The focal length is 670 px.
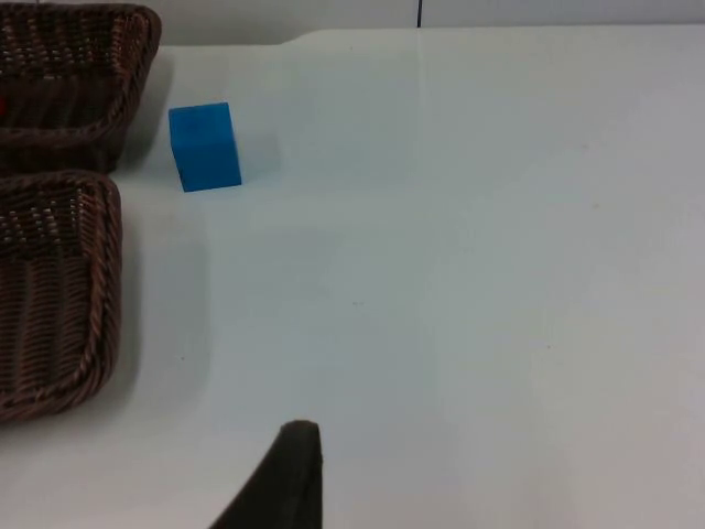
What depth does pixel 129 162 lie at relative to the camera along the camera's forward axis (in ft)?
1.928

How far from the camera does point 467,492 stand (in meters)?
0.394

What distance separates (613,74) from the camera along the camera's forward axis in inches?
26.14

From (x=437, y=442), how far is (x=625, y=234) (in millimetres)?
238

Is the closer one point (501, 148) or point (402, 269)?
point (402, 269)

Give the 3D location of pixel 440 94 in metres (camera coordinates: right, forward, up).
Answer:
(0.085, 0.647, 0.182)

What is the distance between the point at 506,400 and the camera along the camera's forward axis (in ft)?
1.419

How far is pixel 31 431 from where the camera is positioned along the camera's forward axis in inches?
16.70

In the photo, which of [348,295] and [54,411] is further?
[348,295]

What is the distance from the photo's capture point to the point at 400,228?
1.749 ft

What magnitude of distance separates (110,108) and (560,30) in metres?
0.469

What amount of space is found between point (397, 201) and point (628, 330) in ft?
0.664

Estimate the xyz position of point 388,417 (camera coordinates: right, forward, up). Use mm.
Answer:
(24, 426, -85)

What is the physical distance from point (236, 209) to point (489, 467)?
0.286 m

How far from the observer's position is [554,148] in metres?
0.593

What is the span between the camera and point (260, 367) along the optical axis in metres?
0.451

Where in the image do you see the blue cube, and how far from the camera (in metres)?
(206, 147), 0.530 metres

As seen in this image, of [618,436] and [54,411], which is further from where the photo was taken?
[618,436]
